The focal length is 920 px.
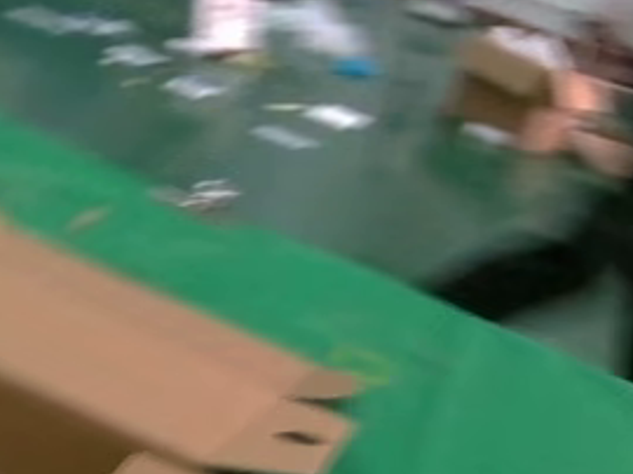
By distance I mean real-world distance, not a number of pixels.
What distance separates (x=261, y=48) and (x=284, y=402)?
3947mm

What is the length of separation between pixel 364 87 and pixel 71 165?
11.864 ft

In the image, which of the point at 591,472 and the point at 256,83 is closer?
the point at 591,472

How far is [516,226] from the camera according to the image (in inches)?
129.95

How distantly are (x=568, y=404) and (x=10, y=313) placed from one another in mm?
400

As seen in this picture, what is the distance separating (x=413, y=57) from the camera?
5.136m

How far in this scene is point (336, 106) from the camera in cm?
392.8

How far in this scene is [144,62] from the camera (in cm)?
365.7

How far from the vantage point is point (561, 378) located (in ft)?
2.310

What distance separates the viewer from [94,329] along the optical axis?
1.772 feet

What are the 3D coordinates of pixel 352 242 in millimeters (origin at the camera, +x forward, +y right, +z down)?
(2748, 108, 19)

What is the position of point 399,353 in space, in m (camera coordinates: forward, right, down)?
(0.665, 0.060, 0.084)

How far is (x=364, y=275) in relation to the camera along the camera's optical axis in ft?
2.491

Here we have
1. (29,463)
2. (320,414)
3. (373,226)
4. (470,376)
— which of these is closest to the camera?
(29,463)

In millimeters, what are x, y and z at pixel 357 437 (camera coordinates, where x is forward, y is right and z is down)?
(548, 25, 120)

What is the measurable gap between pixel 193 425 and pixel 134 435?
0.045m

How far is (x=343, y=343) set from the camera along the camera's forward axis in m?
0.650

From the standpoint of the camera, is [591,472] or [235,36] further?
[235,36]

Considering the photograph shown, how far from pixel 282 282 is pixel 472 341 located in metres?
0.155

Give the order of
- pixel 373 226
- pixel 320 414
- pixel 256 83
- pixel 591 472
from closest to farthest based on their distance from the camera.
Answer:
pixel 320 414
pixel 591 472
pixel 373 226
pixel 256 83

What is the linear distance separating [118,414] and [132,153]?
2.487 metres

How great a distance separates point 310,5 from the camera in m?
5.374
